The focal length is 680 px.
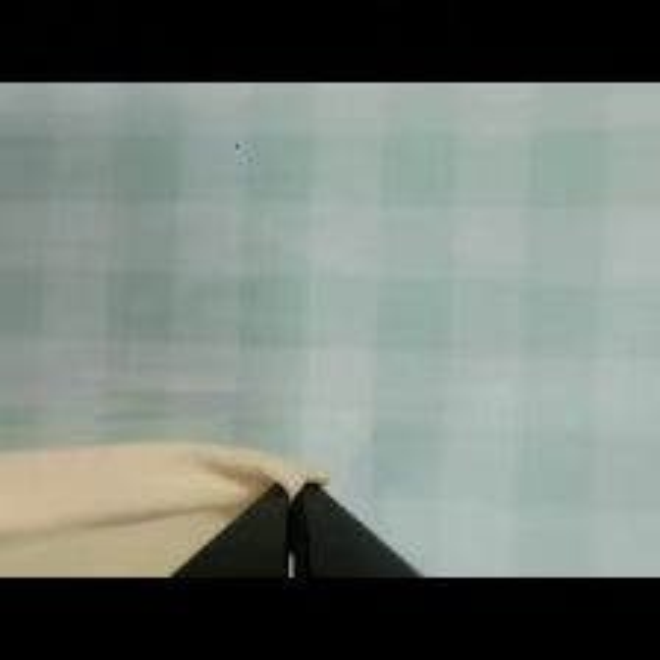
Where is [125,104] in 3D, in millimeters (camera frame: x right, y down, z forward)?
(-96, -156, 403)

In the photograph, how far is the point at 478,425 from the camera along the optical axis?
37.2 centimetres

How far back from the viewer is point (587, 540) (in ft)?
1.185

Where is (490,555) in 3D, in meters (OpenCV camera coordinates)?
(0.111, 0.103, 0.368)

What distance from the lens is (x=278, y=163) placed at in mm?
391

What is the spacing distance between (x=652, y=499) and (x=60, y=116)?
39.9 centimetres

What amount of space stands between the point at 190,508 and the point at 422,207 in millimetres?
215

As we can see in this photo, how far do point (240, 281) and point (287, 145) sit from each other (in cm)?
8.3

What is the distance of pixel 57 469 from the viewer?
399 millimetres

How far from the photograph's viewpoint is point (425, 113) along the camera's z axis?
38.2cm

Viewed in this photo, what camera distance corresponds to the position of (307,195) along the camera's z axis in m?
0.389

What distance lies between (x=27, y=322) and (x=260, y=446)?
0.528 ft

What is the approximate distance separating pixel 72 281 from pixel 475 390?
245 mm

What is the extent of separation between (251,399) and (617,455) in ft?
0.657

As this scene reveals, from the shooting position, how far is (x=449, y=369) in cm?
37.5

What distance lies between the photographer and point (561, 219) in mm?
368

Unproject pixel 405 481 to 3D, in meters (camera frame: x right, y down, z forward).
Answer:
(0.066, 0.064, 0.375)

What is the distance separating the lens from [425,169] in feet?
1.248
